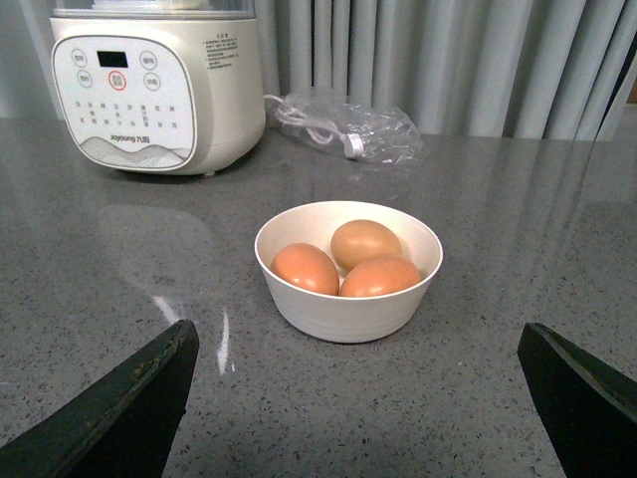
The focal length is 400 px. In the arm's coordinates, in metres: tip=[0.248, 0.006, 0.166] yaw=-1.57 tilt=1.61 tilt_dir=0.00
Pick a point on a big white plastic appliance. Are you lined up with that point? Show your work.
Big white plastic appliance: pixel (157, 77)
Where the gripper would land if it went straight down: below the image
Gap right in the image ≈ -0.161 m
Gap up in the image ≈ 0.324 m
Image right, in the arm's axes = (cos(yaw), sin(yaw)) = (cos(-1.57), sin(-1.57)) = (0.001, -1.000)
Image up, in the arm's axes = (-sin(yaw), cos(yaw)) = (1.000, 0.001)
Move = gap right × image right + gap up × image up = -0.161 × (0.001, -1.000) + 0.324 × (1.000, 0.001) = (0.324, 0.161) m
Target = tip + move = (0.248, 0.006) + (0.324, 0.161) = (0.572, 0.167) m
Length of the move = √(0.324² + 0.161²) = 0.362 m
Lined up (within 0.02 m)? 0.362 ≥ 0.02, so no
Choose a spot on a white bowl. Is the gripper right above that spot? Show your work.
White bowl: pixel (328, 318)
Where the gripper would land if it went straight down: below the image
Gap right in the image ≈ -0.005 m
Gap up in the image ≈ 0.095 m
Image right, in the arm's axes = (cos(yaw), sin(yaw)) = (cos(-1.57), sin(-1.57)) = (0.001, -1.000)
Image up, in the arm's axes = (-sin(yaw), cos(yaw)) = (1.000, 0.001)
Move = gap right × image right + gap up × image up = -0.005 × (0.001, -1.000) + 0.095 × (1.000, 0.001) = (0.095, 0.005) m
Target = tip + move = (0.248, 0.006) + (0.095, 0.005) = (0.343, 0.011) m
Length of the move = √(0.095² + 0.005²) = 0.095 m
Lined up (within 0.02 m)? 0.095 ≥ 0.02, so no
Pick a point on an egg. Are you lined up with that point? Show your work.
Egg: pixel (302, 264)
Where the gripper would land if it went straight down: below the image
Gap right in the image ≈ -0.020 m
Gap up in the image ≈ 0.129 m
Image right, in the arm's axes = (cos(yaw), sin(yaw)) = (cos(-1.57), sin(-1.57)) = (0.001, -1.000)
Image up, in the arm's axes = (-sin(yaw), cos(yaw)) = (1.000, 0.001)
Move = gap right × image right + gap up × image up = -0.020 × (0.001, -1.000) + 0.129 × (1.000, 0.001) = (0.129, 0.020) m
Target = tip + move = (0.248, 0.006) + (0.129, 0.020) = (0.377, 0.026) m
Length of the move = √(0.129² + 0.020²) = 0.131 m
Lined up (within 0.02 m)? 0.131 ≥ 0.02, so no
